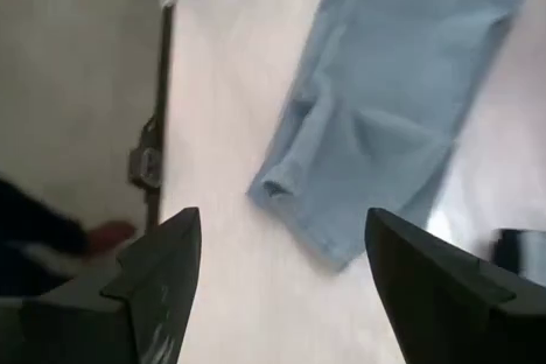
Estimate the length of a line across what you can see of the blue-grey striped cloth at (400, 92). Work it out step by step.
Actual size ≈ 23.2 cm
Edges: (303, 51), (462, 119)
Apparent size = √((462 − 303)² + (119 − 51)²) = 173 px
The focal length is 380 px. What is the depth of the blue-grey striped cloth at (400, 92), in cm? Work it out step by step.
Distance from the camera = focal length × actual size / apparent size = 380 × 23.2 / 173 = 51.0 cm
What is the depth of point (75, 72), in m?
1.758
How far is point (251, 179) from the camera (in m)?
0.509
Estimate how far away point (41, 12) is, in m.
1.961
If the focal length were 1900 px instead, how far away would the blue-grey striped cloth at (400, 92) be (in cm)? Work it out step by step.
Distance from the camera = focal length × actual size / apparent size = 1900 × 23.2 / 173 = 254.8 cm
